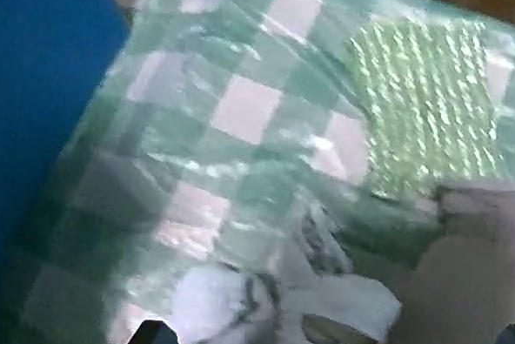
Say someone nudges the sparkly green cloth at x=418, y=74 straight away from the middle of the picture. Would it slide left or right?
right
If the left and right halves of the photo were swapped, would the sparkly green cloth at x=418, y=74 end up in the right half?
no
